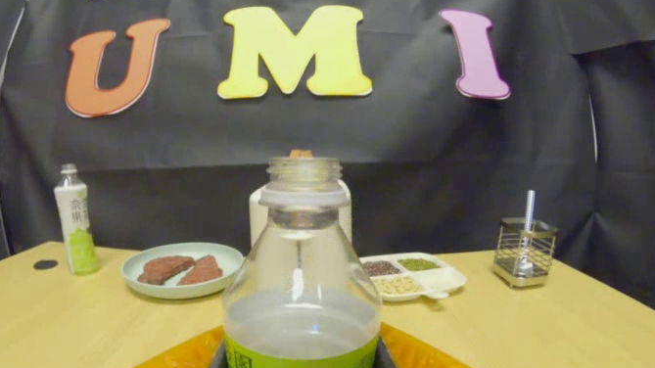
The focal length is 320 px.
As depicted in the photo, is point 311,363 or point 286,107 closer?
point 311,363

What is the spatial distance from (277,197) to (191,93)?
64.5 centimetres

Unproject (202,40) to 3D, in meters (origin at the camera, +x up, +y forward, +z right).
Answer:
(0.402, 0.640, -0.291)

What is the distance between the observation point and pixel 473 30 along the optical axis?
0.680m

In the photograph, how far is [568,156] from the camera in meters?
0.697

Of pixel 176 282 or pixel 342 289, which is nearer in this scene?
pixel 342 289

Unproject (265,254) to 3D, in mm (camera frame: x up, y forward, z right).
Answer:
(-29, 108, -22)

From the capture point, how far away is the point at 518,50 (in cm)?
69.3

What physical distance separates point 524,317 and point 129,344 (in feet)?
1.494

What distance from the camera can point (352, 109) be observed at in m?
0.662

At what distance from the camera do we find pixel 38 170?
1.863 feet

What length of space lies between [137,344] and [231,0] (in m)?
0.846

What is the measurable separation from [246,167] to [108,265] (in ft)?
1.187

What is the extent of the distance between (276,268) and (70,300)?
1.383ft

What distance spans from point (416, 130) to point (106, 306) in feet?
2.243

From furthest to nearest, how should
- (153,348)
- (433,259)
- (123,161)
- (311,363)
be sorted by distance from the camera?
(123,161)
(433,259)
(153,348)
(311,363)

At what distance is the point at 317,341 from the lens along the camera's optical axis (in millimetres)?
89

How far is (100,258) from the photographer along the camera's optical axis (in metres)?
0.489

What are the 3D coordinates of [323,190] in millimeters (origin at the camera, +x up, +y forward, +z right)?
(-2, 110, -1)

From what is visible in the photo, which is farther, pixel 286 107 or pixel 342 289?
pixel 286 107

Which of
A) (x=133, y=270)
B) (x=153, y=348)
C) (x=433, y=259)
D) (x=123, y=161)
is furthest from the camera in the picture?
(x=123, y=161)

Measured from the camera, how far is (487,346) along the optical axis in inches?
9.83

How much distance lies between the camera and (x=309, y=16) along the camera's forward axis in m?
0.665
